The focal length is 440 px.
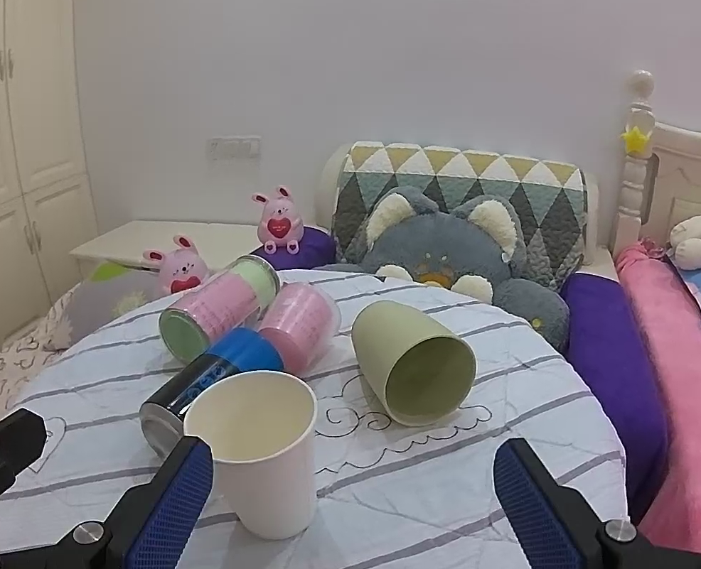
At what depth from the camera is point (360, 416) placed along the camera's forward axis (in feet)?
1.09

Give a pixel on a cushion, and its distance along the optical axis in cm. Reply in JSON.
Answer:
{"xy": [453, 242], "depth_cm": 96.8}

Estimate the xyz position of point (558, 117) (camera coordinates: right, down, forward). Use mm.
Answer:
(565, -472, 1048)

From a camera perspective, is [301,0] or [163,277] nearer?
[163,277]

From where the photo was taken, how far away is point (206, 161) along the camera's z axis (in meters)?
1.57

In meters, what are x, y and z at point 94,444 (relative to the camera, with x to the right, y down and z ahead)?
(-0.210, 0.125, 0.297)

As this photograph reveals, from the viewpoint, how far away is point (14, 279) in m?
1.55

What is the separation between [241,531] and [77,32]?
2248mm

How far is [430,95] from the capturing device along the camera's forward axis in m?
1.17

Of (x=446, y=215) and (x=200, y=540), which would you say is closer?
(x=200, y=540)

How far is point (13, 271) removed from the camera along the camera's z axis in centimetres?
153.4

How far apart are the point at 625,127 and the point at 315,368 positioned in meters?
1.10

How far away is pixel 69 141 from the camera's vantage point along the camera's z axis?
1.71 metres

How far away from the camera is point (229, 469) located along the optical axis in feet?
0.63

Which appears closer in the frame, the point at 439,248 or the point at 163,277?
the point at 163,277

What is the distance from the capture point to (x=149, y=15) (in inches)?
53.88

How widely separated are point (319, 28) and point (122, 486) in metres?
1.32

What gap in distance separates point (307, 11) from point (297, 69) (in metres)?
0.20
